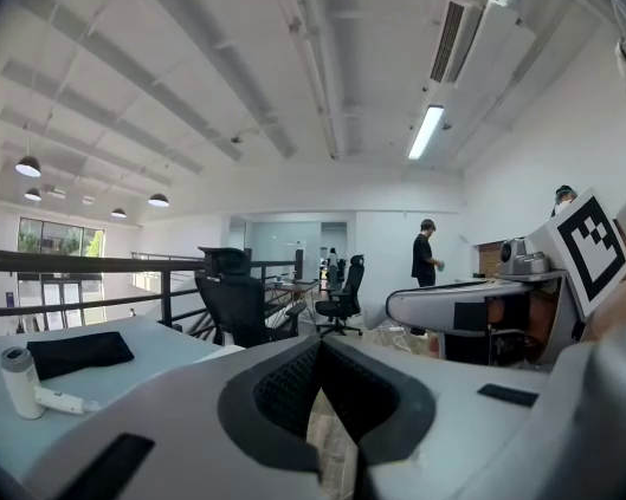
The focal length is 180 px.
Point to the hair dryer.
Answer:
(26, 381)

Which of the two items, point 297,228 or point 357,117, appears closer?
point 357,117

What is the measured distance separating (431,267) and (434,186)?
2261mm

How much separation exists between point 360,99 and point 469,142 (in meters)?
2.170

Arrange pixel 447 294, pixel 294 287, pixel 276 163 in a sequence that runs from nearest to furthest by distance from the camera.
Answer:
pixel 447 294 → pixel 294 287 → pixel 276 163

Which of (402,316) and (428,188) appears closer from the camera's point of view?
(402,316)

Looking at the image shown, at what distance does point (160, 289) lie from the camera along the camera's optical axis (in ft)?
3.249

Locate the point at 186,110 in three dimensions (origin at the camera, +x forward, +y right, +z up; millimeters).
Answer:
(2510, -2495, 2708)

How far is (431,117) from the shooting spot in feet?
5.507

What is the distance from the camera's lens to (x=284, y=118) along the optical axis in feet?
9.519

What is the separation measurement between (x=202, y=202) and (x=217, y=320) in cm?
485.5

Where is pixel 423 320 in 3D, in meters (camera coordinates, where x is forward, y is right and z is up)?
(0.110, 0.078, -0.051)

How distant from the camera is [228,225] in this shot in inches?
187.94

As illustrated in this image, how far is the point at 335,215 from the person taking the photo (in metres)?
4.594

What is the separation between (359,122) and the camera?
2.756 metres

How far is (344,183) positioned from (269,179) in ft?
6.269

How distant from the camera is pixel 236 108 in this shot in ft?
8.675

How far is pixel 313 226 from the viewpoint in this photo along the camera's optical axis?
196.38 inches
